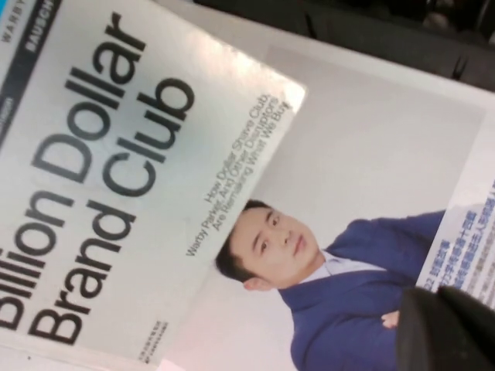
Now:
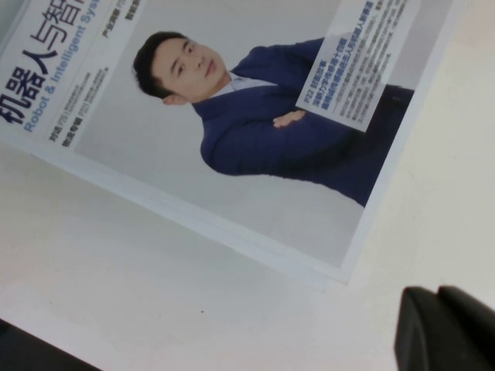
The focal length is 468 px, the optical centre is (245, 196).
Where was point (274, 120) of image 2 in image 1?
[384, 317]
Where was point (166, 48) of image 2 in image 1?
[247, 220]
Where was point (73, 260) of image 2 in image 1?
out of view
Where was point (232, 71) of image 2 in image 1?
[326, 250]
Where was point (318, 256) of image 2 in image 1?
out of view
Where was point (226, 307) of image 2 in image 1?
out of view
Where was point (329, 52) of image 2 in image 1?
[453, 229]
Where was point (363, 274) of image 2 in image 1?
out of view
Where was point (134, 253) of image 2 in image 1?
out of view
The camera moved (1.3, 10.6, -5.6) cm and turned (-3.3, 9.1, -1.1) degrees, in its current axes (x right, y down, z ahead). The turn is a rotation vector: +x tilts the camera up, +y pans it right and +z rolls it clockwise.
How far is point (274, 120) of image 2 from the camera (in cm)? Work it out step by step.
Same point in image 1: (384, 317)
Lens distortion: small
With the camera's turn undone = (384, 317) rotated by (3.3, -9.1, 1.1) degrees = (303, 287)
Disparity in y = 287 − 120 = 167 px
Pixels from centre = 287 − 196 = 91 px
Depth = (focal length × move down − pixels from centre × move ahead) / disparity = (468 × 10.6 − 91 × (-5.6)) / 167 = (4960.8 − (-509.6)) / 167 = 5470.4 / 167 = 32.8 cm
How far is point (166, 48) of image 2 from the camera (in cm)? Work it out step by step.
Same point in image 1: (247, 220)
Lens distortion: small
With the camera's turn undone = (247, 220) rotated by (3.3, -9.1, 1.1) degrees = (172, 192)
Disparity in y = 192 − 48 = 144 px
Pixels from centre = 192 − 196 = -4 px
Depth = (focal length × move down − pixels from centre × move ahead) / disparity = (468 × 10.6 − (-4) × (-5.6)) / 144 = (4960.8 − 22.4) / 144 = 4938.4 / 144 = 34.3 cm
